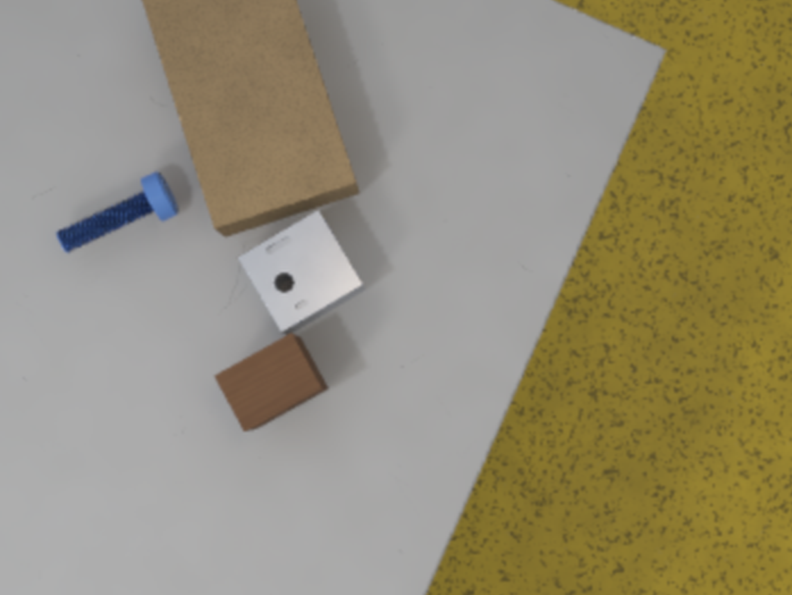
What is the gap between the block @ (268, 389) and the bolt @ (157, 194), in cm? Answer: Around 13.0 cm
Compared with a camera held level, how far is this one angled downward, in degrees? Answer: Around 85°
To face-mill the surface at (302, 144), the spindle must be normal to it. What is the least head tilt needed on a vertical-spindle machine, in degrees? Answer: Around 0°
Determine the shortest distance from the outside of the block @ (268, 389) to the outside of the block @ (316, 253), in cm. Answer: Around 0.6 cm
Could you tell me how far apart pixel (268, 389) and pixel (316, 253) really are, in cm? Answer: Around 11.0 cm
